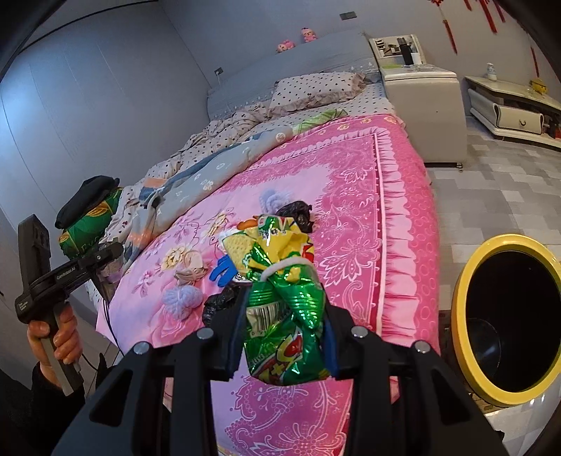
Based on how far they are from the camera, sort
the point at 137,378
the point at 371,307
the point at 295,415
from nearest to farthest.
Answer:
1. the point at 137,378
2. the point at 295,415
3. the point at 371,307

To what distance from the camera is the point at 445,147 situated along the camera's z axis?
2.989 feet

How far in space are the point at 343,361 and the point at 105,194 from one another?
1.592 metres

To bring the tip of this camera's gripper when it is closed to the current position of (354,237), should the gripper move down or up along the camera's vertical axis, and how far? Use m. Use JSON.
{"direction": "up", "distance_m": 0.039}

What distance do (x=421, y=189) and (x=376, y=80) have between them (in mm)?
1691

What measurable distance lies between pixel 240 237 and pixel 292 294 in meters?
0.056

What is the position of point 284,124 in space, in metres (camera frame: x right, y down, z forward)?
(0.032, -0.779, 1.318)

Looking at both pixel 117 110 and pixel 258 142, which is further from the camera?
pixel 117 110

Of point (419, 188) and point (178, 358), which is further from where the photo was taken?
point (419, 188)

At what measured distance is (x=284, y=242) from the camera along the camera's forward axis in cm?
11.7

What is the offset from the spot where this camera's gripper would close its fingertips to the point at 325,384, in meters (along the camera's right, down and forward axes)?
(0.041, 0.097, 0.034)

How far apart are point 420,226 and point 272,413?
0.314m

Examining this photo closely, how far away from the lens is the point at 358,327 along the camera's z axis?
0.081 m

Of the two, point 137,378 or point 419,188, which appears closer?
point 137,378

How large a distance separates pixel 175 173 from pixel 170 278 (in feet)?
3.794

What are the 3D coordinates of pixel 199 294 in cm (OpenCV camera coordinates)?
(-13.6, 9.3, 33.8)

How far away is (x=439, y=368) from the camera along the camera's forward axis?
51 mm

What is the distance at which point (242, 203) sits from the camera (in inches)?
22.99

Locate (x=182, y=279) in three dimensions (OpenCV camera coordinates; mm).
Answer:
(-184, 75, 370)

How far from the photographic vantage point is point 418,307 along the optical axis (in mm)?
198

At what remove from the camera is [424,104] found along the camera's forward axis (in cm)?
79.8

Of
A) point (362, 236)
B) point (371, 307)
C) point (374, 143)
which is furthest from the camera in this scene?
point (374, 143)

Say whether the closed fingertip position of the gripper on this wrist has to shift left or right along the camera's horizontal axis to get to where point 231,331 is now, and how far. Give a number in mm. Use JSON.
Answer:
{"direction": "left", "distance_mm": 21}

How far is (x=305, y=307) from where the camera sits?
0.090 metres

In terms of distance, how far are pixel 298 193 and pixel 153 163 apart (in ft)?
6.295

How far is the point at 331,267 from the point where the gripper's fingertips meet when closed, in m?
0.168

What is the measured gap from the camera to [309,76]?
4.723ft
